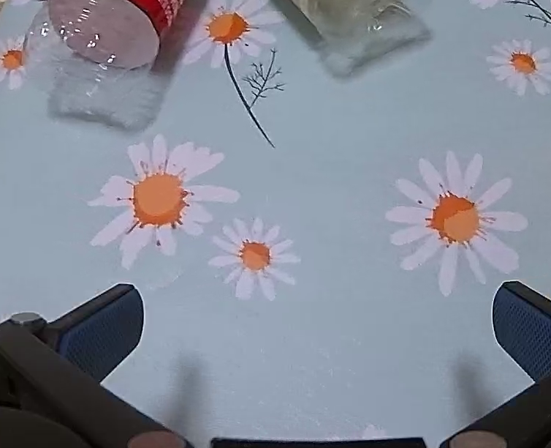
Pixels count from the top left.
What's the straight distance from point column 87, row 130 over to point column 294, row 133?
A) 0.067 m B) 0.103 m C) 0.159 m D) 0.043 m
B
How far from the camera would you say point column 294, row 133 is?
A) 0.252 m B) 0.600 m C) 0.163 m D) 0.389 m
A
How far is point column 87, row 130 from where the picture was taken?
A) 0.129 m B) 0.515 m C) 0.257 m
C
